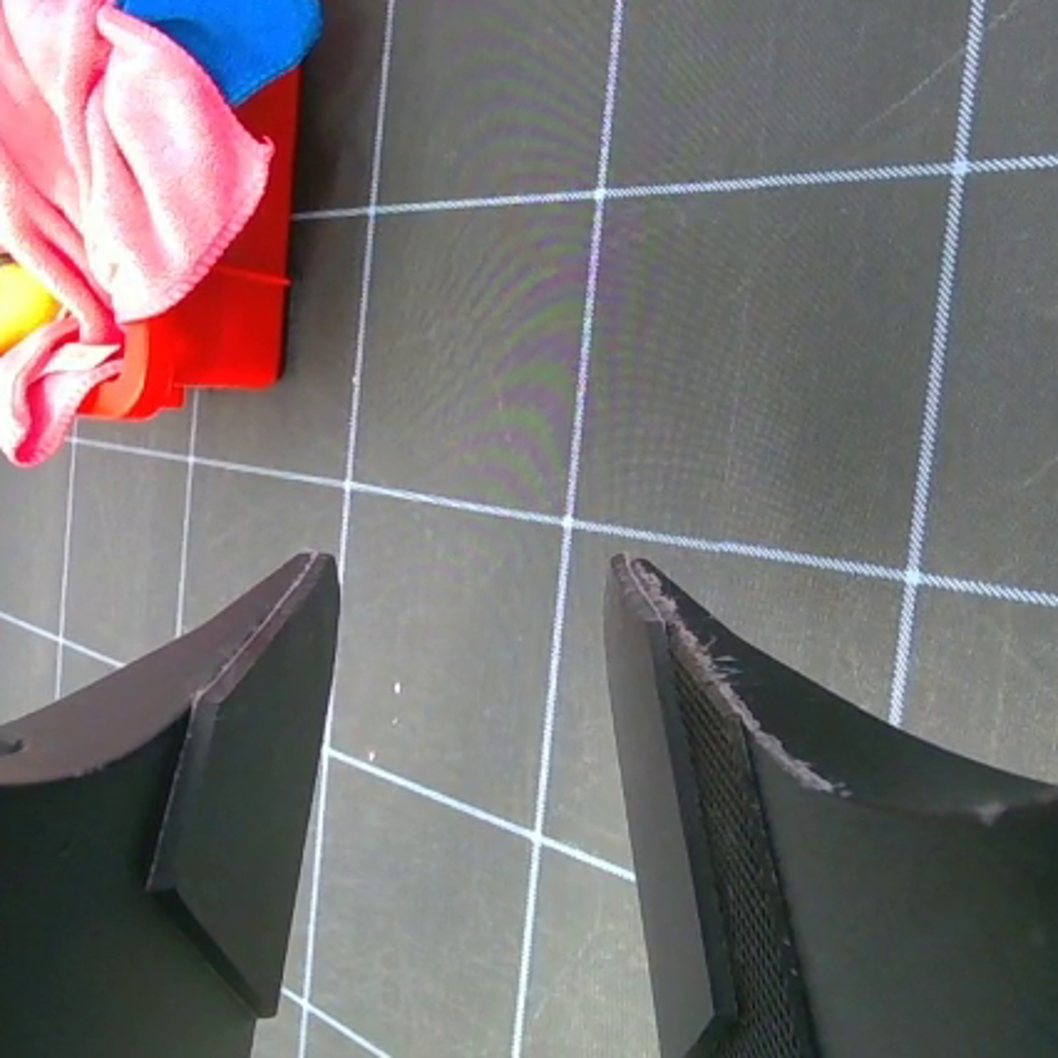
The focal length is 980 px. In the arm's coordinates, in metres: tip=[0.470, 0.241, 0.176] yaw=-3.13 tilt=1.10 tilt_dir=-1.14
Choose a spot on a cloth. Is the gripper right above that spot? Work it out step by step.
Cloth: pixel (125, 175)
Spot straight below the gripper: (822, 561)
Error right in the image ≈ -0.198 m
Error up in the image ≈ 0.125 m
Image right, in the arm's axes = (cos(yaw), sin(yaw)) = (cos(-3.13), sin(-3.13)) = (-1.000, -0.012)
Image up, in the arm's axes = (-sin(yaw), cos(yaw)) = (0.012, -1.000)
Move = error right × image right + error up × image up = -0.198 × (-1.000, -0.012) + 0.125 × (0.012, -1.000) = (0.200, -0.123) m
Goal = tip + move = (0.470, 0.241) + (0.200, -0.123) = (0.670, 0.118) m
Length of the move = √(0.200² + (-0.123)²) = 0.235 m
Lined up (within 0.02 m)? 0.235 ≥ 0.02, so no
